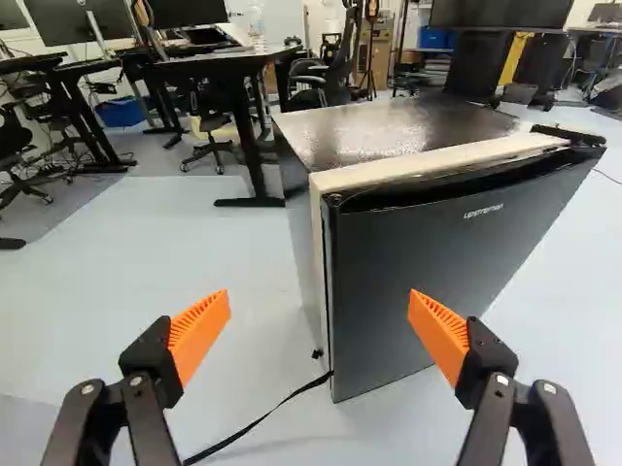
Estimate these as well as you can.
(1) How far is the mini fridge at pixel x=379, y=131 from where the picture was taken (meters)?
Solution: Around 0.413 meters.
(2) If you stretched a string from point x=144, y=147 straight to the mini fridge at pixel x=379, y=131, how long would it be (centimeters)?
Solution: It comes to 346.4 centimeters.
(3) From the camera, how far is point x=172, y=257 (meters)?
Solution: Maybe 1.319 meters.
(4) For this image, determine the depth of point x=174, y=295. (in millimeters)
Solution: Estimated at 1119 millimeters.
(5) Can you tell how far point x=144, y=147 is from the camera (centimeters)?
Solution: It's 282.3 centimeters away.
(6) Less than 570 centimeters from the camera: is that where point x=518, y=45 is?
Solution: yes
